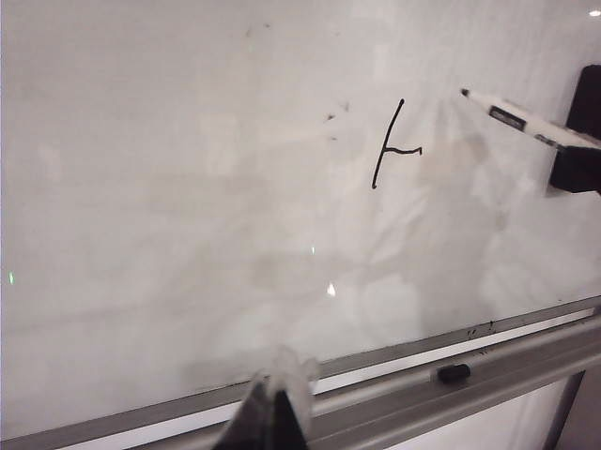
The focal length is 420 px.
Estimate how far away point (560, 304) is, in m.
0.590
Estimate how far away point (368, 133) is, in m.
0.332
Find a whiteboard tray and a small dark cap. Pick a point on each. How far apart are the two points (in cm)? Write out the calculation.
Whiteboard tray: at (526, 360), depth ≈ 51.5 cm
Small dark cap: at (453, 372), depth ≈ 47.0 cm
Gap across the image ≈ 10.3 cm
Depth gap = 51.5 − 47.0 = 4.5 cm
Distance = √(gap across the image² + depth gap²) = √(10.3² + 4.5²) = 11.2 cm
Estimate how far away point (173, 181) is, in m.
0.275
